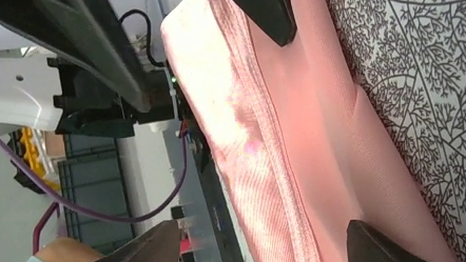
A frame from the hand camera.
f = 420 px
**my fingertips and the cloth seen at 309,161: how far apart? (in inches) Tell me briefly.**
1.6 inches away.

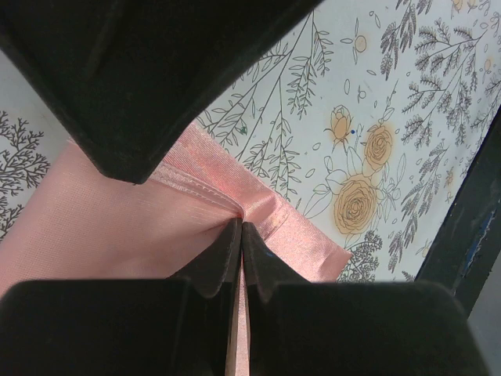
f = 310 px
**my fingertips and the cloth seen at 88,225: how far apart? (in inches) Tell me briefly.**
2.6 inches away.

